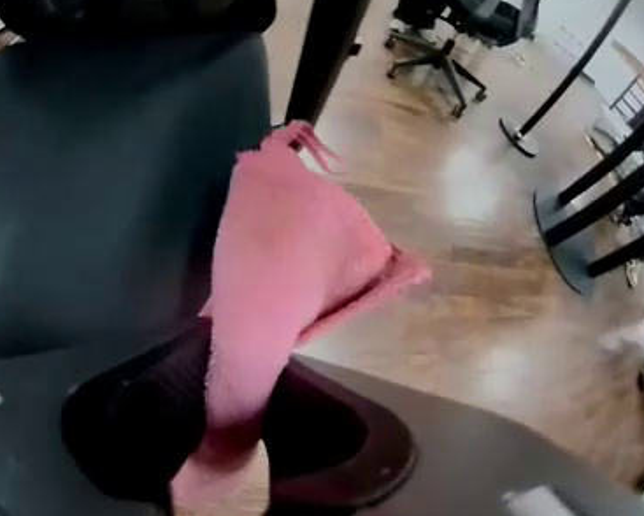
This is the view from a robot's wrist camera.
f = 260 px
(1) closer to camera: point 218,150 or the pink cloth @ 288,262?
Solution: pink cloth @ 288,262
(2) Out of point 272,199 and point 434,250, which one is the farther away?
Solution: point 434,250
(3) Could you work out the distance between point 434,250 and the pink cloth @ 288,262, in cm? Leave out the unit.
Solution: 86.1
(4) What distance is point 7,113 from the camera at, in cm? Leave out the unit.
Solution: 11.6
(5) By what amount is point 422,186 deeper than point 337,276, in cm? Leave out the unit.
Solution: 84.7
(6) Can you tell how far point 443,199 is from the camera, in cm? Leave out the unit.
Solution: 95.0
